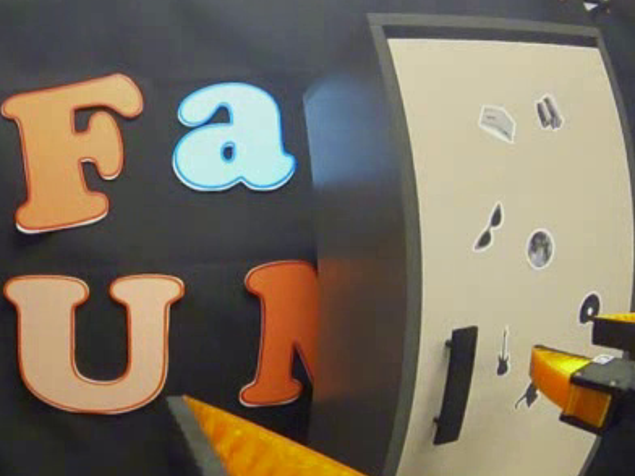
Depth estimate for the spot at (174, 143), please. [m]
Approx. 0.933 m.
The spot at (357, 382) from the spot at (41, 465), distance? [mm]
Approx. 666 mm.
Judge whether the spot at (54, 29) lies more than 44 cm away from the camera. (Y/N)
Y.
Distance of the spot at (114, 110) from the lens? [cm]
Approx. 90.7 cm.
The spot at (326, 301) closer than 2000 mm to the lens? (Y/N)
Y.
